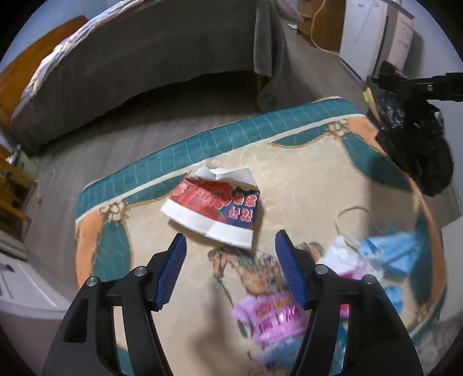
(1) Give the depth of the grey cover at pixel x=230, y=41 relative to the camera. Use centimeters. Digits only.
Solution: 38.4
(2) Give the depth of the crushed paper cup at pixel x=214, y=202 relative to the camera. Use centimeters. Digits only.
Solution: 17.4
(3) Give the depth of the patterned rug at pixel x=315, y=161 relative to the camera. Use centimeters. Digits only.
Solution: 19.8
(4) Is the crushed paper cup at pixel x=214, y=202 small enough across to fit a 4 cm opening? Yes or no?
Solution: No
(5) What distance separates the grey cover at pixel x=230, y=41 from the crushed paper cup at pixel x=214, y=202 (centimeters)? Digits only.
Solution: 49.6
